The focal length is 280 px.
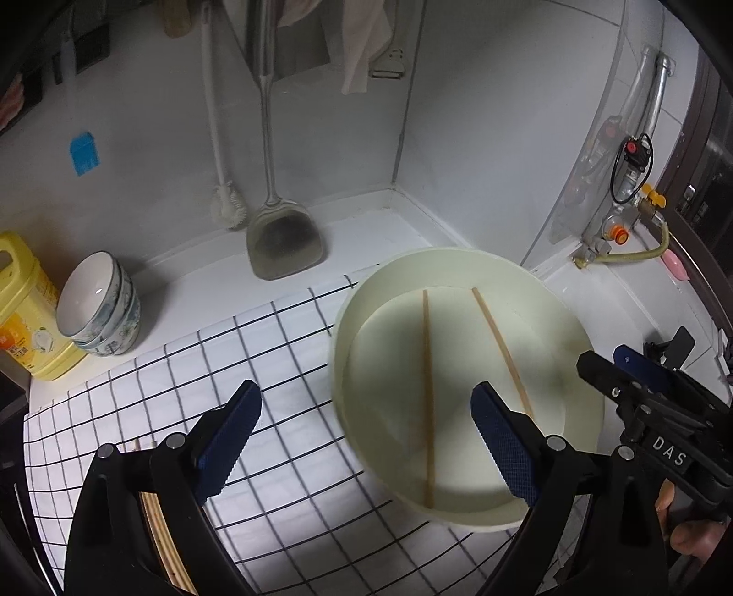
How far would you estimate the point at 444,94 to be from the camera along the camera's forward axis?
0.29m

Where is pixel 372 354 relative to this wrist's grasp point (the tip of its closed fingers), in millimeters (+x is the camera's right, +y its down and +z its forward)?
(7, 13, 147)

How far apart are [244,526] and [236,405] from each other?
0.20 m

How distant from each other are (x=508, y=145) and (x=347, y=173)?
0.789ft

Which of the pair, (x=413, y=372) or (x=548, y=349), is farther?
(x=548, y=349)

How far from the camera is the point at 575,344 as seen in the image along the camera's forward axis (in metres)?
0.26

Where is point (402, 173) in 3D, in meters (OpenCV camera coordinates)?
(0.061, -0.224, 0.436)

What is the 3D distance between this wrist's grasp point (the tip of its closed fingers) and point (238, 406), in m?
0.06

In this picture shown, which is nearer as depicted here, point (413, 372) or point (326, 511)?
point (326, 511)

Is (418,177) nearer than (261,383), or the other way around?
(261,383)

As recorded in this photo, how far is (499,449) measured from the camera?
0.08 meters

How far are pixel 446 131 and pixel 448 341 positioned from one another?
27.7 cm

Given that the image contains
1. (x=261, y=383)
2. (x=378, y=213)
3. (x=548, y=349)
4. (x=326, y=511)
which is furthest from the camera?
(x=378, y=213)

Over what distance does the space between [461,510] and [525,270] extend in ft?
0.89

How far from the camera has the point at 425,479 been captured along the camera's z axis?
0.21 m

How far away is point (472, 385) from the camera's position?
26.6 cm

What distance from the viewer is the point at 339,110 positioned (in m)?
0.31

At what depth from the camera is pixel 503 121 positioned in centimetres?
24.2

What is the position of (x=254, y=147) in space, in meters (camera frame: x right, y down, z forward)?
(-0.136, -0.193, 0.283)

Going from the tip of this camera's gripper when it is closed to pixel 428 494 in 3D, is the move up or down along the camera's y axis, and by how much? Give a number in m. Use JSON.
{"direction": "down", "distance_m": 0.127}

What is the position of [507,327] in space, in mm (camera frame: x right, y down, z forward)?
(173, 26, 313)

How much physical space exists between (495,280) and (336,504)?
305 mm

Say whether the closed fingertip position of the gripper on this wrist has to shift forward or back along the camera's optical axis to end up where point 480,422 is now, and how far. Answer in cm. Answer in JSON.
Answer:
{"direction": "back", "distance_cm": 3.1}

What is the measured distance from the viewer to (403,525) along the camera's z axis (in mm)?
198

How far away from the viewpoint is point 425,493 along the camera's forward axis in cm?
19.9

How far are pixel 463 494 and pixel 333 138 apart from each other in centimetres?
44.3

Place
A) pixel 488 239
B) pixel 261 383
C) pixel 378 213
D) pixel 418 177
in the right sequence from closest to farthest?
1. pixel 261 383
2. pixel 488 239
3. pixel 418 177
4. pixel 378 213
